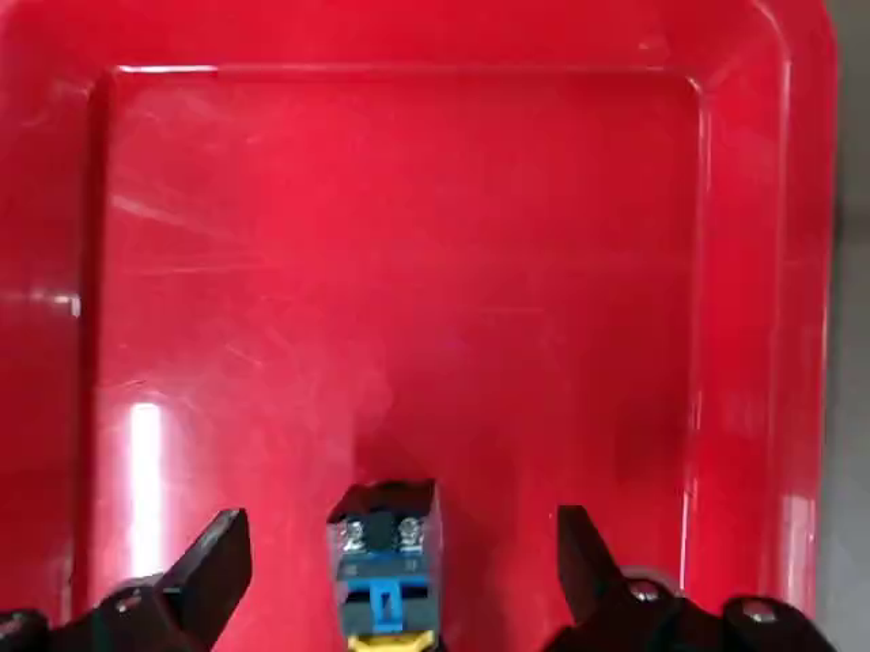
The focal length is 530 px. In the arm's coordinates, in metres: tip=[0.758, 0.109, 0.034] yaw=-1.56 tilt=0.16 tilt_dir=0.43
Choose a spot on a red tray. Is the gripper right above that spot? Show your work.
Red tray: pixel (499, 250)
Spot straight below the gripper: (407, 512)
Gap right in the image: about 0.029 m
Gap up in the image: about 0.081 m
Image right, in the arm's axes = (cos(yaw), sin(yaw)) = (cos(-1.56), sin(-1.56)) = (0.011, -1.000)
Image up, in the arm's axes = (-sin(yaw), cos(yaw)) = (1.000, 0.011)
Move = gap right * image right + gap up * image up = 0.029 * (0.011, -1.000) + 0.081 * (1.000, 0.011) = (0.081, -0.028) m
New position = tip + move = (0.758, 0.109) + (0.081, -0.028) = (0.839, 0.081) m
Distance to move = sqrt(0.081^2 + (-0.028)^2) = 0.086 m
Lined up (within 0.02 m)? 0.086 >= 0.02, so no
